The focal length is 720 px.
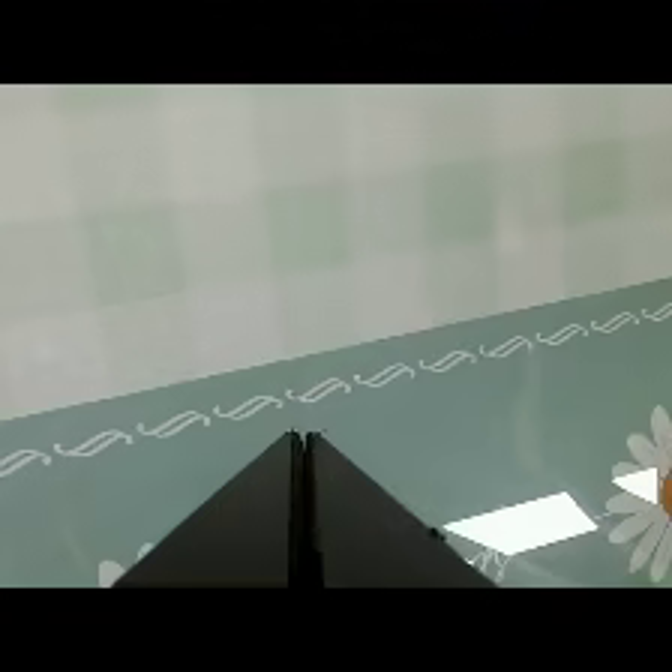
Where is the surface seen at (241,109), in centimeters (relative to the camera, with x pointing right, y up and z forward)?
(-3.0, 9.9, 30.0)

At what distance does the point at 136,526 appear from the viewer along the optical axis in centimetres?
32.1

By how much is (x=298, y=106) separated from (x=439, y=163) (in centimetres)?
7.3

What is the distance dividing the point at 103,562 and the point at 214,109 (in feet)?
0.662

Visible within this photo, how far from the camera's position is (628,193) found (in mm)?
378

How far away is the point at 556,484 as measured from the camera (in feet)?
1.319

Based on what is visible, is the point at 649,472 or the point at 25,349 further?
the point at 649,472

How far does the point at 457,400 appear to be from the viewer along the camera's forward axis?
368mm

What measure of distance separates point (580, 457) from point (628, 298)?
92 mm

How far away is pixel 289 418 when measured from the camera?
0.337 m

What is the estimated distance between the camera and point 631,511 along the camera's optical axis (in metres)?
0.426

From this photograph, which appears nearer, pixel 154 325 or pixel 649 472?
pixel 154 325

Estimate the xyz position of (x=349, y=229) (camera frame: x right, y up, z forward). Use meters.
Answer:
(0.017, 0.054, 0.328)

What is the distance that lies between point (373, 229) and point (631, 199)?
0.150m

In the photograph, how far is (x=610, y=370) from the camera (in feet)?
1.309

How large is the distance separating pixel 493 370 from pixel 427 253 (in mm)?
74

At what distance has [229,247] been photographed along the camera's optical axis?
1.018 feet

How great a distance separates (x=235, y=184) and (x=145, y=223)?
41mm

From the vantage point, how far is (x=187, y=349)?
1.027ft

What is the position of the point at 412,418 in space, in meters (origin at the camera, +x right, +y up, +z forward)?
(0.050, -0.035, 0.360)
